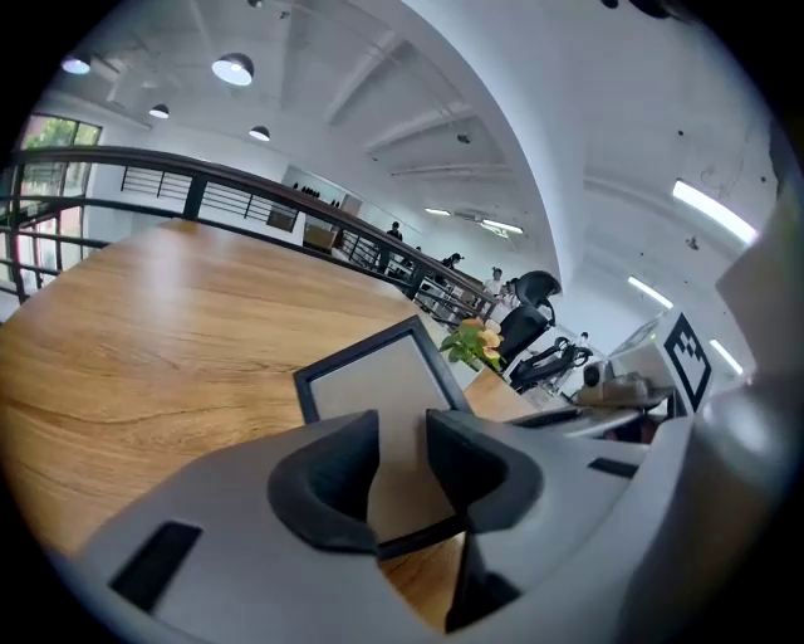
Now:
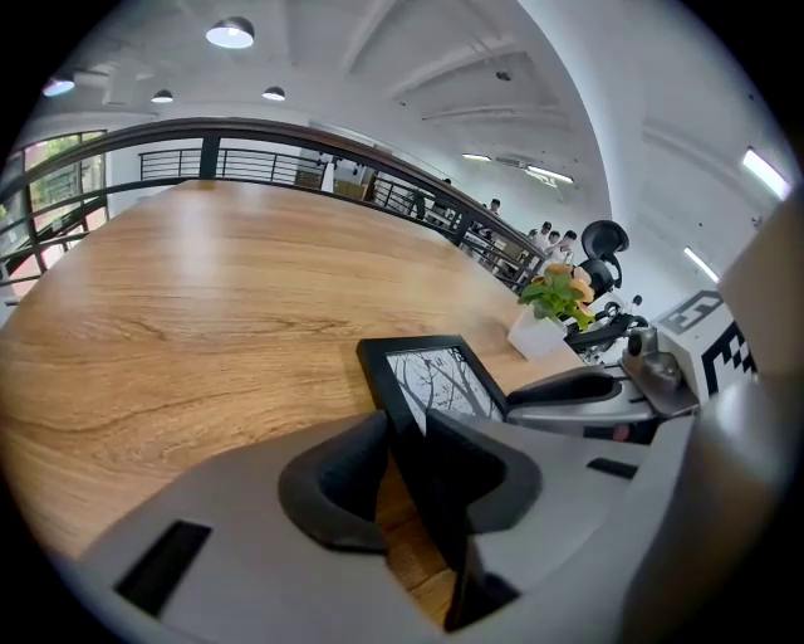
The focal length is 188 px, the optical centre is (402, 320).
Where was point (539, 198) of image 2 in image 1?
[493, 247]
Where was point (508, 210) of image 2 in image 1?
[465, 259]
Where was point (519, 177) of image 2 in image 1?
[475, 230]
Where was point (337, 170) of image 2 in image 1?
[308, 217]
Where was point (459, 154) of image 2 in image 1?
[422, 208]
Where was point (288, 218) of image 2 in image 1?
[262, 275]
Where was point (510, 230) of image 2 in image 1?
[461, 281]
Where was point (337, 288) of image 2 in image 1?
[298, 341]
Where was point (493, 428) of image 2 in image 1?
on the gripper
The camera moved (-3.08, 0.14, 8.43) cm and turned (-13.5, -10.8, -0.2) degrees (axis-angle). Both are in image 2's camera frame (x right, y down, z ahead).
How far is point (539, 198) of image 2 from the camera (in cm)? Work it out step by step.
Match in image 1: (493, 247)
Lens distortion: too large to triangulate
Depth ≈ 376.5 cm
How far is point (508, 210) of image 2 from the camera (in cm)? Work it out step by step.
Match in image 1: (465, 259)
Lens distortion: too large to triangulate
Depth ≈ 438.6 cm
